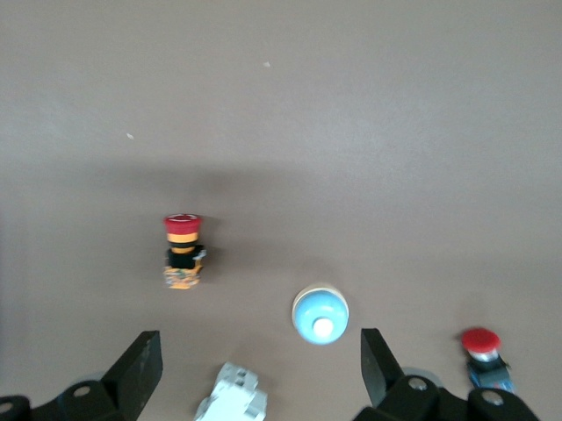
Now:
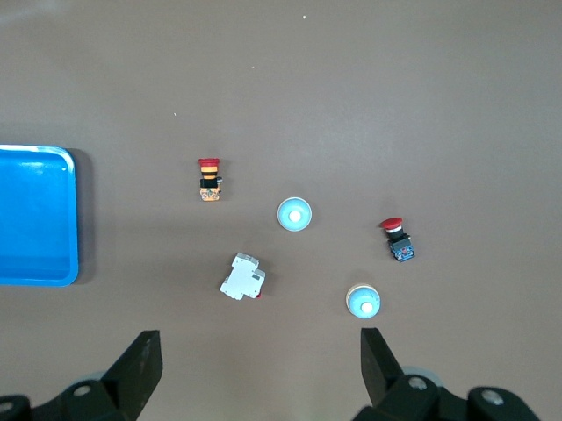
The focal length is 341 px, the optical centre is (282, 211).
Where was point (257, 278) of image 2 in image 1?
[253, 415]
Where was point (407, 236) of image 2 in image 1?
[504, 365]
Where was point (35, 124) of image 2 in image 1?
out of view
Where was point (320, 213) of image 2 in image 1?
[362, 312]
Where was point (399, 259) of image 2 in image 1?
hidden
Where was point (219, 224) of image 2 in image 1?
[196, 319]
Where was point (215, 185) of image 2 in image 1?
[191, 264]
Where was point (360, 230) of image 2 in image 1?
[423, 341]
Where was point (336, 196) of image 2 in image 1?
[391, 286]
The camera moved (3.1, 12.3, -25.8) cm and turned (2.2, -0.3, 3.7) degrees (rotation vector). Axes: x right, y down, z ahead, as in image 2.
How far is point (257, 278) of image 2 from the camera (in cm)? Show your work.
Same point in image 1: (253, 415)
Lens distortion: small
With the camera's turn undone = (253, 415) rotated by (-2.2, 0.3, -3.7) degrees = (268, 435)
Shift in y = 435 − 278 = 157 px
Pixels from centre = 435 − 211 = 224 px
Depth = (focal length × move down − pixels from centre × move ahead) / shift = (341 × 12.3 − 224 × (-25.8)) / 157 = (4194.3 − (-5779.2)) / 157 = 9973.5 / 157 = 63.5 cm
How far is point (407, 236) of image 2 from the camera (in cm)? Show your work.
Same point in image 1: (504, 365)
Lens distortion: small
With the camera's turn undone = (504, 365) rotated by (-2.2, 0.3, -3.7) degrees = (521, 366)
Shift in y = 366 − 236 = 130 px
Pixels from centre = 366 − 211 = 155 px
Depth = (focal length × move down − pixels from centre × move ahead) / shift = (341 × 12.3 − 155 × (-25.8)) / 130 = (4194.3 − (-3999)) / 130 = 8193.3 / 130 = 63.0 cm
